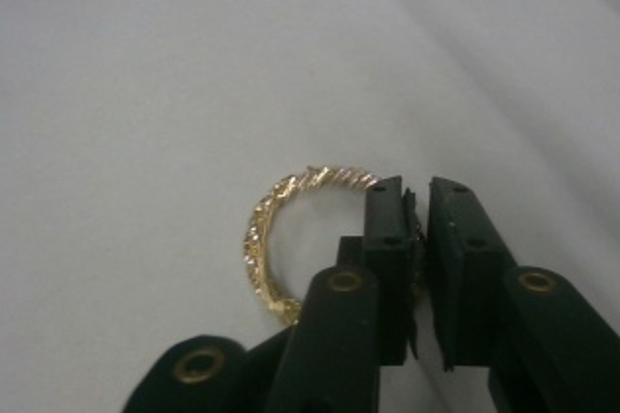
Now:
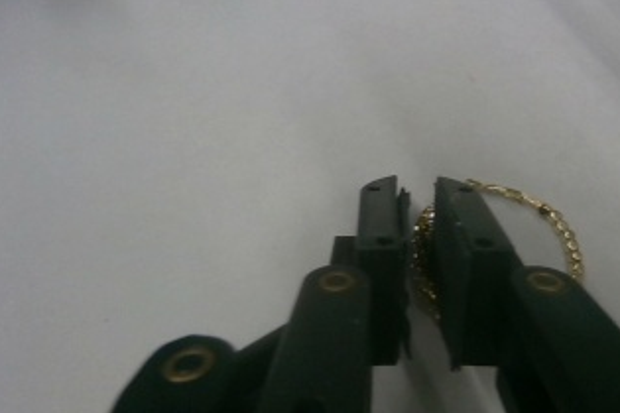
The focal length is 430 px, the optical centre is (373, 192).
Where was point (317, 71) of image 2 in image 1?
[165, 81]
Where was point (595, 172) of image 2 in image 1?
[424, 148]
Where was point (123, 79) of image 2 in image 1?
out of view
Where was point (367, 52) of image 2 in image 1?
[214, 57]
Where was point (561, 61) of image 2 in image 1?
[401, 47]
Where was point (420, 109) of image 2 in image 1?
[259, 105]
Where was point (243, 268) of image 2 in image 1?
[76, 272]
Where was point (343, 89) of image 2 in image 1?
[188, 95]
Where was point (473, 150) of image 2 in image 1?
[307, 139]
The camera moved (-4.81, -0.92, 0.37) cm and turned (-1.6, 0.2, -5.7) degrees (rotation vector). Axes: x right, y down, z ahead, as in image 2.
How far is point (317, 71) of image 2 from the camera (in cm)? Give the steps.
Same point in image 1: (165, 81)
Lens distortion: small
Corrected for the turn = (165, 81) rotated by (1.6, -0.2, 5.7) degrees = (174, 47)
Parallax in x = 174 − 317 = -143 px
Pixels from centre = 174 − 373 = -199 px
Depth = (focal length × move right − pixels from centre × move ahead) / parallax = (430 × (-4.81) − (-199) × 0.37) / (-143) = (-2068.3 − (-73.63)) / (-143) = -1994.67 / (-143) = 13.9 cm
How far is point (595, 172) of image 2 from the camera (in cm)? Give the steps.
Same point in image 1: (424, 148)
Lens distortion: small
Corrected for the turn = (424, 148) rotated by (1.6, -0.2, 5.7) degrees = (427, 141)
Parallax in x = 427 − 595 = -168 px
Pixels from centre = 427 − 373 = 54 px
Depth = (focal length × move right − pixels from centre × move ahead) / parallax = (430 × (-4.81) − 54 × 0.37) / (-168) = (-2068.3 − 19.98) / (-168) = -2088.28 / (-168) = 12.4 cm
